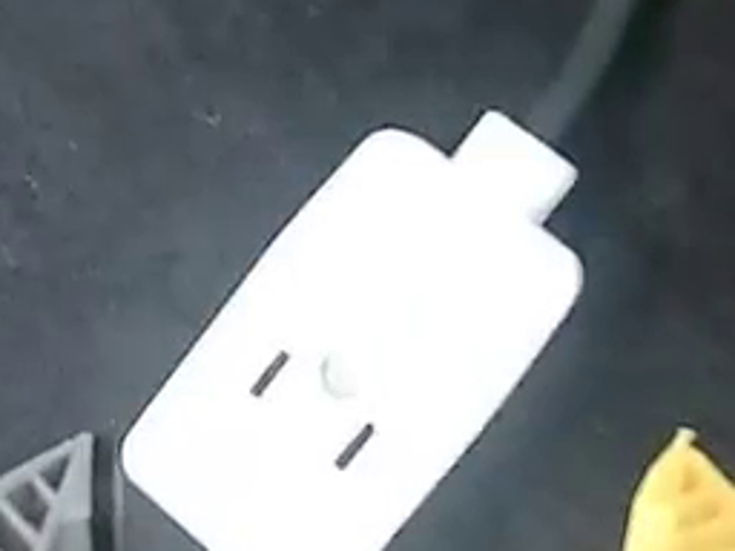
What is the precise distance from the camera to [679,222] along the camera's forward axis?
15.0 cm

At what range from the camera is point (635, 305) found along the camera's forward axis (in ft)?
0.499

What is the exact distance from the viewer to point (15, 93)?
17.0 centimetres

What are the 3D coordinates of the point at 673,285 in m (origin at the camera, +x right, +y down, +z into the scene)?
(0.033, 0.001, 0.151)

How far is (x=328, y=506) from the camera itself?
0.461 ft

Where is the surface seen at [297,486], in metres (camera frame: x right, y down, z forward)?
(-0.008, 0.023, 0.141)

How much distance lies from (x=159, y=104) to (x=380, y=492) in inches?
2.29

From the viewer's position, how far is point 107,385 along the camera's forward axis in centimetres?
17.2

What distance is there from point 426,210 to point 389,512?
32mm

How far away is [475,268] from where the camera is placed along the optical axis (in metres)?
0.138

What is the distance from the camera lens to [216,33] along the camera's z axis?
0.162 metres

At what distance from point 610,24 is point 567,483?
0.052 m

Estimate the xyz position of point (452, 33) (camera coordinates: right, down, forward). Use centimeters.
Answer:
(1.0, -2.8, 15.4)

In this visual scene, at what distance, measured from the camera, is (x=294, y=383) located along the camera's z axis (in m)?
0.141

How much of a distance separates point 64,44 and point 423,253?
60 mm

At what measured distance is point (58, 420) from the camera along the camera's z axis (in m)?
0.175

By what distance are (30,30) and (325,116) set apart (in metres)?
0.043

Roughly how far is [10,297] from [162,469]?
4.6 centimetres

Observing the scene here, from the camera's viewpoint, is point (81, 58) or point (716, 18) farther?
point (81, 58)
